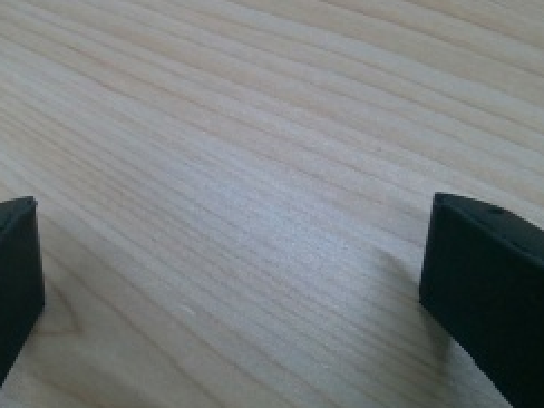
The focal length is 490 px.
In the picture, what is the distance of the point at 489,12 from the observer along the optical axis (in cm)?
18.8

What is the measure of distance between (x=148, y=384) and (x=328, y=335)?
4.8 cm

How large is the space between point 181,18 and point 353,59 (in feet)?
0.207

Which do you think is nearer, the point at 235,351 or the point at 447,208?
the point at 447,208

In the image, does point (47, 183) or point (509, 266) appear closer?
point (509, 266)

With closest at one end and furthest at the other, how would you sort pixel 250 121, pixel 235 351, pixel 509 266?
1. pixel 509 266
2. pixel 235 351
3. pixel 250 121

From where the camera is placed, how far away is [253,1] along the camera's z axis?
0.588 ft

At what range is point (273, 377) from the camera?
125 mm

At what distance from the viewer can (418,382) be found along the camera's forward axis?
0.424 ft

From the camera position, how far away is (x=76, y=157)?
0.475ft

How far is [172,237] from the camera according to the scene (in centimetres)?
13.8

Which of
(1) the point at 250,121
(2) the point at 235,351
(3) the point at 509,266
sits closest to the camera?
(3) the point at 509,266

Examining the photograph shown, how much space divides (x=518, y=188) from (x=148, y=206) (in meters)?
0.110

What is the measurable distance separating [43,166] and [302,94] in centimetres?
8.7

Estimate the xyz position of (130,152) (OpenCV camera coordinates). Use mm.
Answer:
(-45, -16, 147)

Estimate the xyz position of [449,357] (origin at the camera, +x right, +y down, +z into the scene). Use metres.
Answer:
(0.044, 0.039, 0.133)

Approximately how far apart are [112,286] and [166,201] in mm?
29

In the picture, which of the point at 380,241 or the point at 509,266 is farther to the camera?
the point at 380,241

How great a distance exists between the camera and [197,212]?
142 mm

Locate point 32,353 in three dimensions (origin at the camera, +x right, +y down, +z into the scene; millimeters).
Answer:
(-63, 39, 120)

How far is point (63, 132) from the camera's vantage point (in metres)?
0.148

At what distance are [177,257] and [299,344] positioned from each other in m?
0.040

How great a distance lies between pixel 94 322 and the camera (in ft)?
0.410
